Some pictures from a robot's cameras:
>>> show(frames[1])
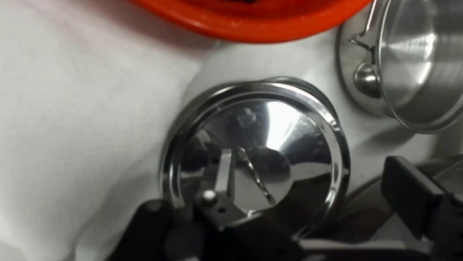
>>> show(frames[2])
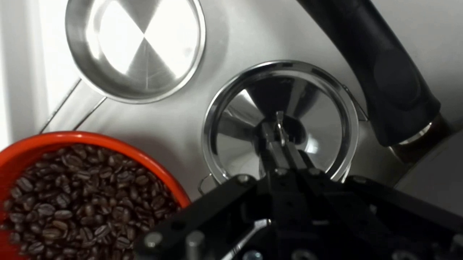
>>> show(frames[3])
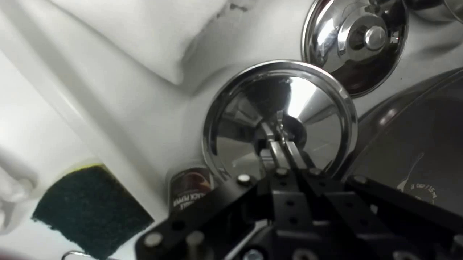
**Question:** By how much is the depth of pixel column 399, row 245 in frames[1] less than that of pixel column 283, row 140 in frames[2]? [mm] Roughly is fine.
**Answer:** 69 millimetres

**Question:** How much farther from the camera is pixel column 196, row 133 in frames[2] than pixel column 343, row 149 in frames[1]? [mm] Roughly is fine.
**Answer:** 44 millimetres

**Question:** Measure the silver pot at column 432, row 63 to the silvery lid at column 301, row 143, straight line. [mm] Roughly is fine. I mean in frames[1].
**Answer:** 122 millimetres

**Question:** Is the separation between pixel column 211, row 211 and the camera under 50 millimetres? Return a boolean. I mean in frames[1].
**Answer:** False

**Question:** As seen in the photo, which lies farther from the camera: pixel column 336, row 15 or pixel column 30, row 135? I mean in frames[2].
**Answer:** Pixel column 30, row 135

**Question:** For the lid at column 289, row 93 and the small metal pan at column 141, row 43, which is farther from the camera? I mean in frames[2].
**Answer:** The small metal pan

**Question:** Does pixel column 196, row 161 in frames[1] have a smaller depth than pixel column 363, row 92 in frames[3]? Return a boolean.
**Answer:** True

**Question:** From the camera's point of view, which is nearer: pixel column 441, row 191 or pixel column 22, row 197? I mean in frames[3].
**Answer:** Pixel column 22, row 197

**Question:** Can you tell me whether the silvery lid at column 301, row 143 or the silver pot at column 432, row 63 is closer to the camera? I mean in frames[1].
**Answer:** The silvery lid

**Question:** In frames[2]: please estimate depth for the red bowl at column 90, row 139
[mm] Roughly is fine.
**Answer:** 164 millimetres

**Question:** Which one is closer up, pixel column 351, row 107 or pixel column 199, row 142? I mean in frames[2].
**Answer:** Pixel column 351, row 107

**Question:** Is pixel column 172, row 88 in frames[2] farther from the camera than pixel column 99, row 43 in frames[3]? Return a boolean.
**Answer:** True

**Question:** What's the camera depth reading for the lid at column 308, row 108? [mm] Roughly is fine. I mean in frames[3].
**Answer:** 176 millimetres

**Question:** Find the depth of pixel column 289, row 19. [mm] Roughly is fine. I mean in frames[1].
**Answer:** 118 millimetres

